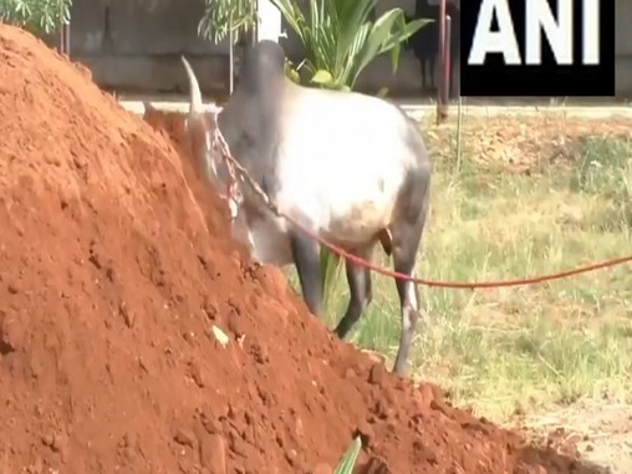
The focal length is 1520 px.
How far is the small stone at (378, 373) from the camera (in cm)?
577.7
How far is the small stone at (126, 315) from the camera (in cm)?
491.4
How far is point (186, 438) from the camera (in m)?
4.836
